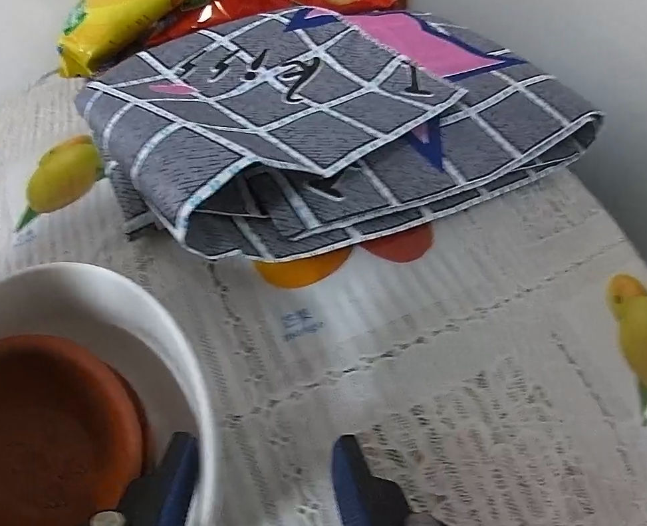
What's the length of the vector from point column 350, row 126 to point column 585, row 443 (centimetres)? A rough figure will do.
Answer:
~17 centimetres
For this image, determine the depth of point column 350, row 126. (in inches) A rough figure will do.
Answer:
The camera is 7 inches from point column 350, row 126.
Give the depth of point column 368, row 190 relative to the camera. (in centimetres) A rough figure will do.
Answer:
I'd say 18 centimetres.
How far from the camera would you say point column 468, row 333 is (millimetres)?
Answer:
About 157 millimetres.
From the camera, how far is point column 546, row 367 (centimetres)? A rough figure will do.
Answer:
About 15 centimetres from the camera.
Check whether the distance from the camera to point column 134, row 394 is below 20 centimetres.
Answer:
Yes.
